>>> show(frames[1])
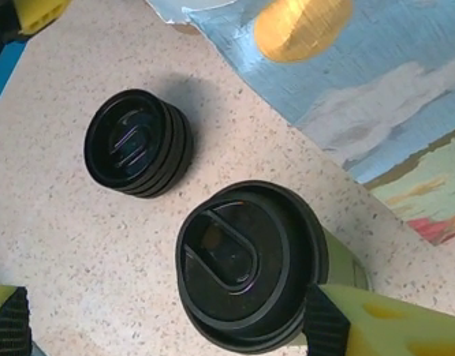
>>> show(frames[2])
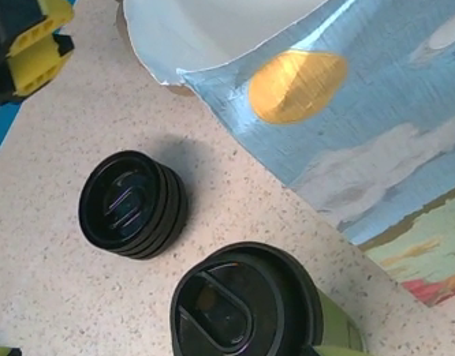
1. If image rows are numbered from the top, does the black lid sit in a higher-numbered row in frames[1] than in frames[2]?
No
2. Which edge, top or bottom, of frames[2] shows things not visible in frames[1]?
Top
